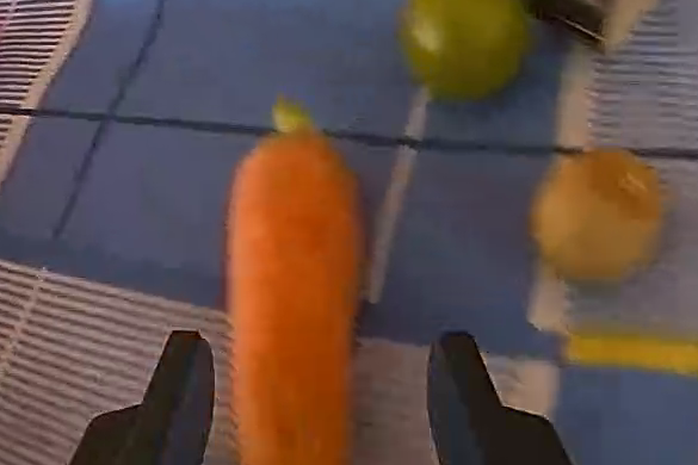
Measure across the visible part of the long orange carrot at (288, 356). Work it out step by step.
Physical size ≈ 2.4 cm
Endpoints: (230, 359), (351, 353)
Size in the image = √((351 − 230)² + (359 − 353)²) = 121 px
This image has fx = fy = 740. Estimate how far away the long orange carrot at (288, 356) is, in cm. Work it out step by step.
Depth = focal length × physical size / size in the image = 740 × 2.4 / 121 = 14.7 cm
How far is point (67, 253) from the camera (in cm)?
19.5
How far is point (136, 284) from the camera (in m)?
0.183
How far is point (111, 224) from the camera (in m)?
0.196
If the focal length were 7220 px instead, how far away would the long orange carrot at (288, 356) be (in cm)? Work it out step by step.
Depth = focal length × physical size / size in the image = 7220 × 2.4 / 121 = 143.2 cm
